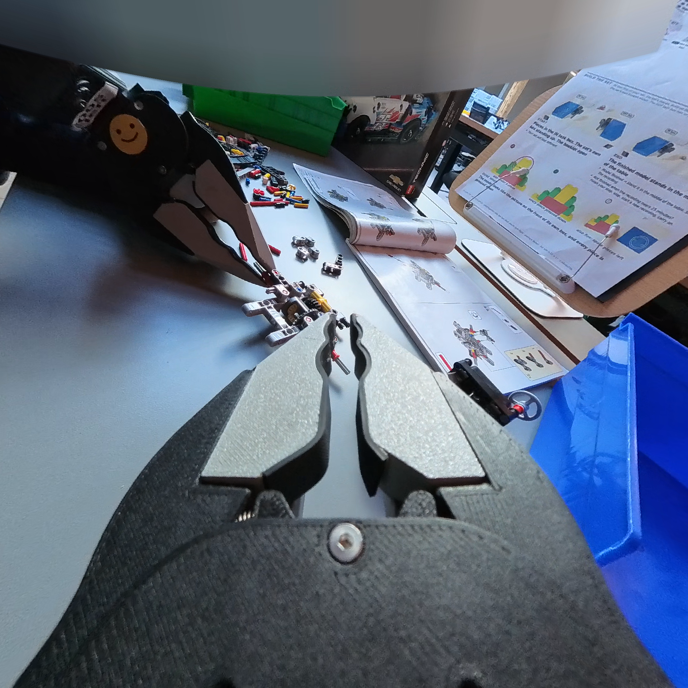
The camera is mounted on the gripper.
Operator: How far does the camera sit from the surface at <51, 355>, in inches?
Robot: Around 6.8in.
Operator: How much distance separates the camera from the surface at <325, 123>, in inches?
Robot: Approximately 23.3in.
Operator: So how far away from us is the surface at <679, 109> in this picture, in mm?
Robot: Depth: 367mm.
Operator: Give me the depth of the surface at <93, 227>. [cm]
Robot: 25.7cm, roughly.
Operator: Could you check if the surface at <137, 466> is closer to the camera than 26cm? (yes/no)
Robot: yes
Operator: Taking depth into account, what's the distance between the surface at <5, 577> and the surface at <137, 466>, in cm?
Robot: I'd say 5.3cm.
